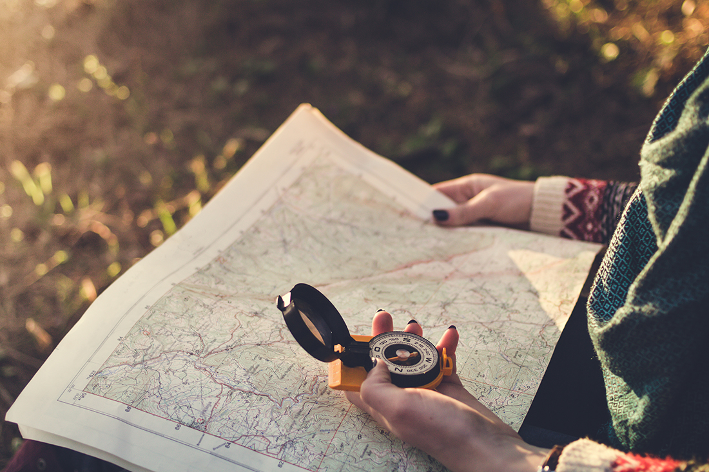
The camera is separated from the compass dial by 427 millimetres.
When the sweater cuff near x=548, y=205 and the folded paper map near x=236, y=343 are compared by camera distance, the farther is the sweater cuff.
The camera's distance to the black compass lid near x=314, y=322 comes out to 439 millimetres.
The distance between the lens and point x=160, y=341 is 463 millimetres.
